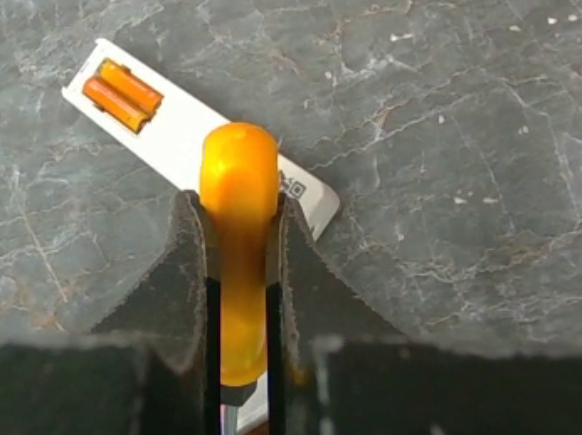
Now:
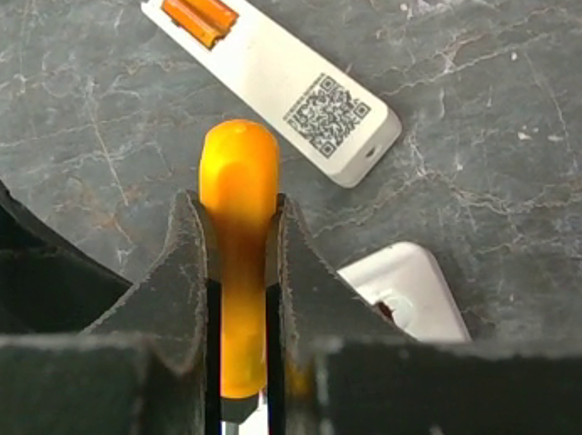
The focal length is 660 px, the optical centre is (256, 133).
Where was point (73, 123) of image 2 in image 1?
[1, 217]
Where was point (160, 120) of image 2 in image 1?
[93, 207]
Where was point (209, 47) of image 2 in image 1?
[136, 131]
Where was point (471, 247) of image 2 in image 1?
[421, 319]
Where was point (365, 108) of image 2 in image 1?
[301, 187]
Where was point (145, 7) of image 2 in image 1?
[66, 92]
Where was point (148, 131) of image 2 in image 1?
[82, 221]
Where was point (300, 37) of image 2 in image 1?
[228, 112]
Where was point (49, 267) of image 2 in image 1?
out of view
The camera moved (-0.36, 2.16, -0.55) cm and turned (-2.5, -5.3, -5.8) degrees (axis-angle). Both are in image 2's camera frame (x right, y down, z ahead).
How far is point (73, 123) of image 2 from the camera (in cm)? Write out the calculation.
Match in image 1: (1, 217)
Lens distortion: small
Corrected for the turn = (1, 217) rotated by (2.5, 5.3, 5.8) degrees = (64, 164)
Disparity in y = 164 − 123 = 41 px
Pixels from centre = 164 − 133 = 31 px
Depth = (focal length × move down − pixels from centre × move ahead) / disparity = (660 × 2.16 − 31 × (-0.55)) / 41 = (1425.6 − (-17.05)) / 41 = 1442.65 / 41 = 35.2 cm
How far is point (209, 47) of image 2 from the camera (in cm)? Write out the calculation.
Match in image 1: (136, 131)
Lens distortion: small
Corrected for the turn = (136, 131) rotated by (2.5, 5.3, 5.8) degrees = (200, 93)
Disparity in y = 93 − 47 = 46 px
Pixels from centre = 93 − 133 = -40 px
Depth = (focal length × move down − pixels from centre × move ahead) / disparity = (660 × 2.16 − (-40) × (-0.55)) / 46 = (1425.6 − 22) / 46 = 1403.6 / 46 = 30.5 cm
